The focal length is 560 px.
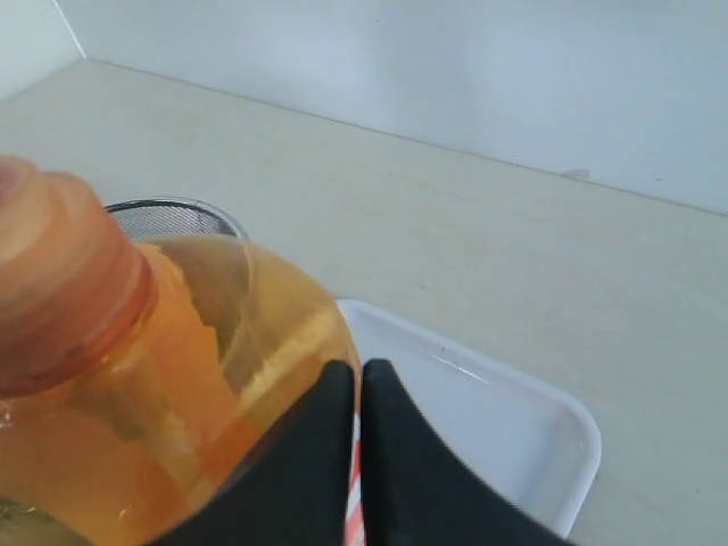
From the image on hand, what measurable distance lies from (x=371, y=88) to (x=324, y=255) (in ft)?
0.579

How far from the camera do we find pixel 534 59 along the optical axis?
1.319 feet

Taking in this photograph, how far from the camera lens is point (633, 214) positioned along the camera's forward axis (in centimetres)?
40.2

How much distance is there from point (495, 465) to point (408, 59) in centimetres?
32.6

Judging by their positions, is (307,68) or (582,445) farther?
(307,68)

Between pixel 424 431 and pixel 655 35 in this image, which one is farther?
pixel 655 35

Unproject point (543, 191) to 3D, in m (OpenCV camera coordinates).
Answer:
(0.141, -0.049, 0.443)

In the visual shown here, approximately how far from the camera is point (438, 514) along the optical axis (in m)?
0.065

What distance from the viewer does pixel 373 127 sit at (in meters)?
0.555

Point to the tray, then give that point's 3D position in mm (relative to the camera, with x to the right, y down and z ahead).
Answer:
[502, 420], at (75, 90, 305)

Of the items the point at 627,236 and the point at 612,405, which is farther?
the point at 627,236

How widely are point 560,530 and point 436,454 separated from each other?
0.218 m

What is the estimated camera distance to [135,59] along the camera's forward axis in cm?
76.2

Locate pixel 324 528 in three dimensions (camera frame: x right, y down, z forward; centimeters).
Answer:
(-0.4, 3.0, 6.1)

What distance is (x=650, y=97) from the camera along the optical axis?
0.372 meters

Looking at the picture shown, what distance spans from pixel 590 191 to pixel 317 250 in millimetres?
215

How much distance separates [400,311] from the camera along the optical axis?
0.379 meters

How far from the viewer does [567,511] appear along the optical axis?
0.866 ft
